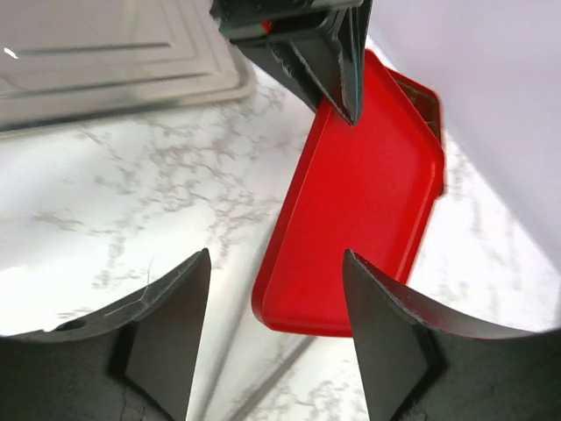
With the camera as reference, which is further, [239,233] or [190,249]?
[239,233]

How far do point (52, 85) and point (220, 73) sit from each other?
18.8cm

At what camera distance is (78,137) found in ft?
1.14

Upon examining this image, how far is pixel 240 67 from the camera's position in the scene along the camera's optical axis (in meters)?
0.45

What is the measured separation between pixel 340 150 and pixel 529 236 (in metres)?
0.66

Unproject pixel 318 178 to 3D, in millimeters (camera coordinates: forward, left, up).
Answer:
(216, -25, 21)

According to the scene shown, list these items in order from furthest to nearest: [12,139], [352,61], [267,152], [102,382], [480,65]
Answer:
[480,65] > [267,152] > [12,139] > [352,61] > [102,382]

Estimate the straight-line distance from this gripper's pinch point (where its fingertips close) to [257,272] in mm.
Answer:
259

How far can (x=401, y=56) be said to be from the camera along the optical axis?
0.61 m

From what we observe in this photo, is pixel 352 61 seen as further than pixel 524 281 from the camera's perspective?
No

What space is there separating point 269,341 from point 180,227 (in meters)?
0.16

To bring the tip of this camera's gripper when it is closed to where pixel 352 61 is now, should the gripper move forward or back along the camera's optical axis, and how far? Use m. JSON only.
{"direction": "forward", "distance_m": 0.038}

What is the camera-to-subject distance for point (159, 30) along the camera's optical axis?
41.4 centimetres

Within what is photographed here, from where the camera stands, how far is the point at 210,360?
35.6 cm

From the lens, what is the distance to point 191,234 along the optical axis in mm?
377

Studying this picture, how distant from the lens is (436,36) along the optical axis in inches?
21.84

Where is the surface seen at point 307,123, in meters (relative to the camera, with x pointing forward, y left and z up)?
(0.486, -0.040, 0.125)

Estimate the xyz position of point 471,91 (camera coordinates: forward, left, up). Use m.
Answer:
(0.583, -0.330, 0.205)

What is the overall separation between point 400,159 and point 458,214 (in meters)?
0.38

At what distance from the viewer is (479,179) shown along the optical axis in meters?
0.65

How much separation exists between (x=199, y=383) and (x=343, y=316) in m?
0.18

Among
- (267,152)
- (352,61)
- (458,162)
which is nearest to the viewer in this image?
(352,61)

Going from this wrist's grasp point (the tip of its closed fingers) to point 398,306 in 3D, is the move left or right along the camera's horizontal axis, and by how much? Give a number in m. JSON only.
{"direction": "right", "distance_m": 0.032}

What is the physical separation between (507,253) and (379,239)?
0.50 m

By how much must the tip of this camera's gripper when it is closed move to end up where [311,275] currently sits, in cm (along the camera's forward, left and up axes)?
(8.0, -2.4, -2.2)

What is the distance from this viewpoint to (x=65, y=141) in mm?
340

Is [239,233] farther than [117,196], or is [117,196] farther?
[239,233]
